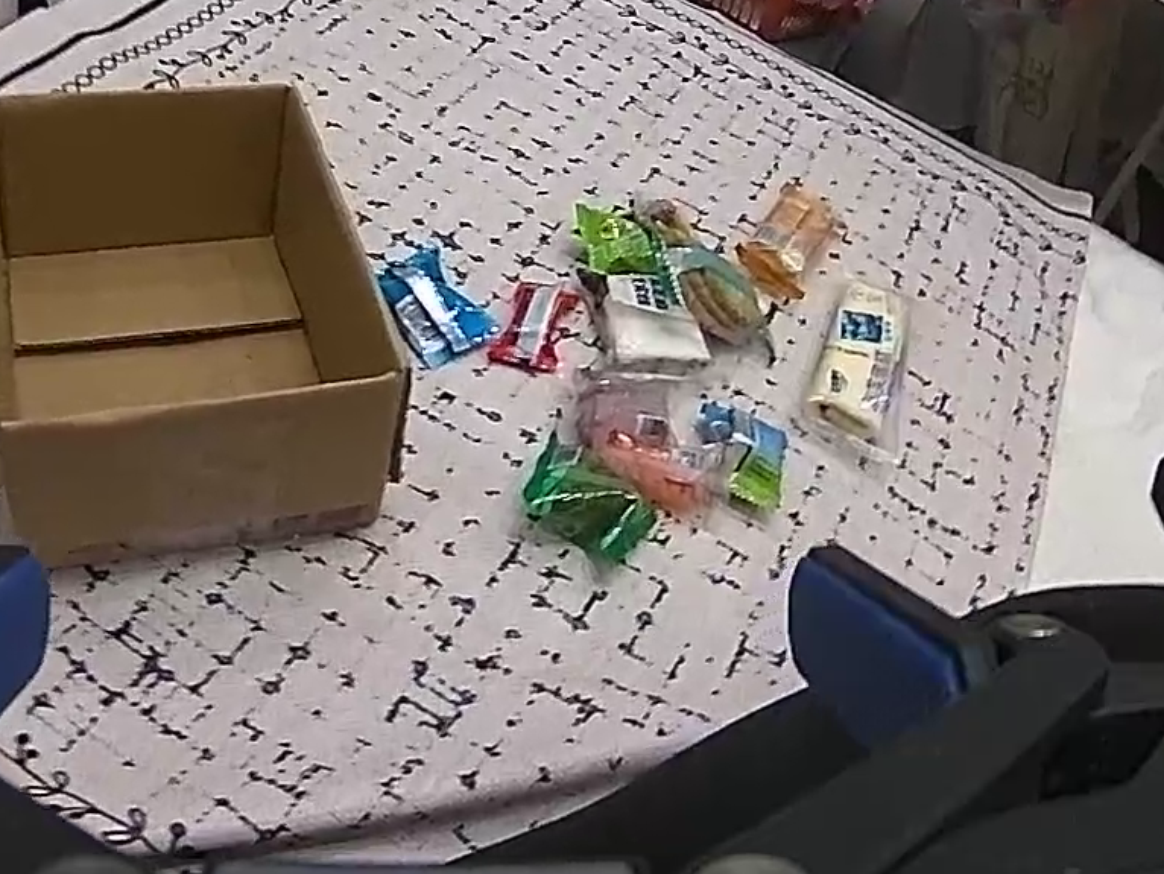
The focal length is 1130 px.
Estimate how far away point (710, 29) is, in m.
0.856
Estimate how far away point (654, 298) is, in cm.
57.5
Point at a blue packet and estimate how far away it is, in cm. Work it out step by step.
Position in the image: (436, 318)
Edge pixels: (396, 260), (466, 353)
Size in the image = √((466 − 396)² + (353 − 260)²) = 116 px
Real size ≈ 6.1 cm
Depth = focal length × real size / size in the image = 1130 × 6.1 / 116 = 59.4 cm
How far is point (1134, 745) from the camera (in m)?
0.077
